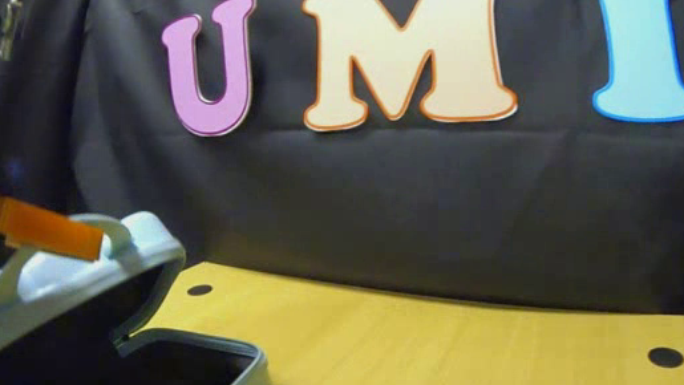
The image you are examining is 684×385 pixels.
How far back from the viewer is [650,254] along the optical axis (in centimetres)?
53.9

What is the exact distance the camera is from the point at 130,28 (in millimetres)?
891

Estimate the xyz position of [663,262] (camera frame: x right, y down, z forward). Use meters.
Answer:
(0.508, 0.118, 0.531)

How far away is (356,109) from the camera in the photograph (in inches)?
27.57

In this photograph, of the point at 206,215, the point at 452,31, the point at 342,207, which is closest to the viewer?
the point at 452,31

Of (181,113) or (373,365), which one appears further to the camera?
(181,113)

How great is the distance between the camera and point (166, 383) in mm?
503

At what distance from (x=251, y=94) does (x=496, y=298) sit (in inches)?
23.68

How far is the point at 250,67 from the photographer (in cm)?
75.8

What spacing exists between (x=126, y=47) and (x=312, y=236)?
0.706 m

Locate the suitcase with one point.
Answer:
(98, 340)

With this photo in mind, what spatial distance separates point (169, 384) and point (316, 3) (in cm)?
73.2

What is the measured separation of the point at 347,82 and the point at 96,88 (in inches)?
27.95

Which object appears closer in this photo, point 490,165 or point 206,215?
point 490,165

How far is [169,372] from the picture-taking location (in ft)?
1.710

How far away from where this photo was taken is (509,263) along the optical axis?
64.0cm

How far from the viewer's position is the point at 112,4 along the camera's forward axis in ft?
3.015

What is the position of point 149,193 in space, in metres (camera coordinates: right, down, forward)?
(-0.449, -0.007, 0.921)
